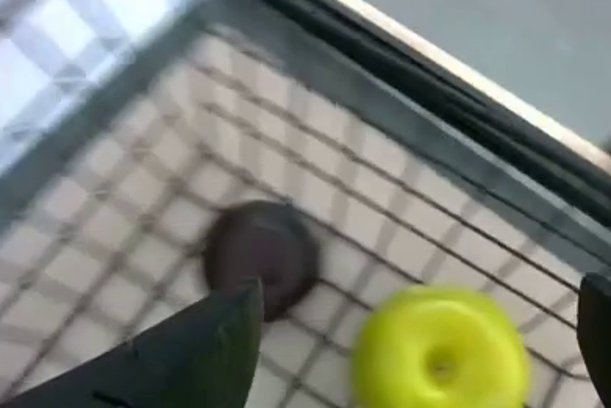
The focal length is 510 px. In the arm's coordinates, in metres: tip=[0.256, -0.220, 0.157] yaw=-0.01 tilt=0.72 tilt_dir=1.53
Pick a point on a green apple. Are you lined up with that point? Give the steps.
Green apple: at (441, 369)
Where the gripper would land if it went straight down: (403, 353)
Offset right in the picture ≈ 0.015 m
Offset up in the picture ≈ -0.006 m
Picture right, in the arm's axes = (cos(yaw), sin(yaw)) = (cos(-0.01), sin(-0.01)) = (1.000, -0.010)
Picture up, in the arm's axes = (-sin(yaw), cos(yaw)) = (0.010, 1.000)
Move = offset right × picture right + offset up × picture up = 0.015 × (1.000, -0.010) + (-0.006) × (0.010, 1.000) = (0.015, -0.006) m
Goal = tip + move = (0.256, -0.220) + (0.015, -0.006) = (0.271, -0.226) m
Distance to move = √(0.015² + (-0.006)²) = 0.016 m
Lined up (within 0.02 m)? 0.016 < 0.02, so yes
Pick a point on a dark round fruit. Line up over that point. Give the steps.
Dark round fruit: at (261, 257)
Where the gripper would land if it went straight down: (403, 353)
Offset right in the picture ≈ -0.061 m
Offset up in the picture ≈ 0.041 m
Picture right, in the arm's axes = (cos(yaw), sin(yaw)) = (cos(-0.01), sin(-0.01)) = (1.000, -0.010)
Picture up, in the arm's axes = (-sin(yaw), cos(yaw)) = (0.010, 1.000)
Move = offset right × picture right + offset up × picture up = -0.061 × (1.000, -0.010) + 0.041 × (0.010, 1.000) = (-0.061, 0.042) m
Goal = tip + move = (0.256, -0.220) + (-0.061, 0.042) = (0.195, -0.178) m
Distance to move = √((-0.061)² + 0.042²) = 0.074 m
Lined up to begin with (within 0.02 m)? 0.074 ≥ 0.02, so no
